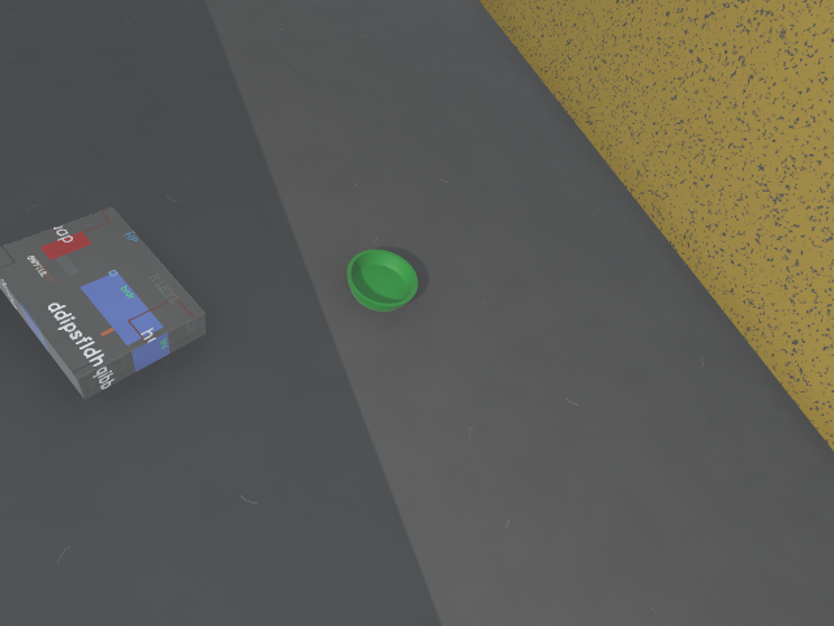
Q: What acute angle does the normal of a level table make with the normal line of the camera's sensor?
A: about 40 degrees
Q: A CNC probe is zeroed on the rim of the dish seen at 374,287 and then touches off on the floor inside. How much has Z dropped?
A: about 1.4 cm
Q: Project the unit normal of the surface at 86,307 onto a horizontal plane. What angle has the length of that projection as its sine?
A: about 0 degrees
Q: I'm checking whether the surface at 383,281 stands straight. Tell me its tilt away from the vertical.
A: about 90 degrees
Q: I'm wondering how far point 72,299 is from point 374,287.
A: about 25.4 cm
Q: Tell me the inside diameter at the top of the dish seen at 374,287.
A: about 6.4 cm
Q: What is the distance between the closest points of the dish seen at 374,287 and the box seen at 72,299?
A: about 13.4 cm
